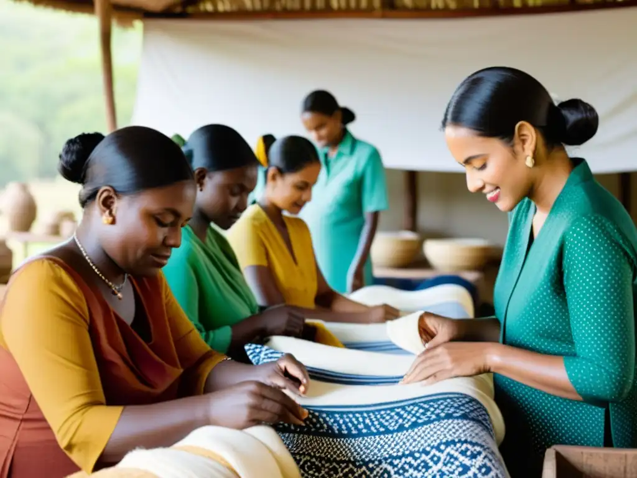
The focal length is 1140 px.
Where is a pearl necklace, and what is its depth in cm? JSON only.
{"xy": [99, 274], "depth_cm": 222.0}
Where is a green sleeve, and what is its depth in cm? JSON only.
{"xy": [599, 310], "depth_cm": 210.1}
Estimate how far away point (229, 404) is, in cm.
208.5
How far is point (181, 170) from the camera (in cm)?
223.1
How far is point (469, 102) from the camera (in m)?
2.24
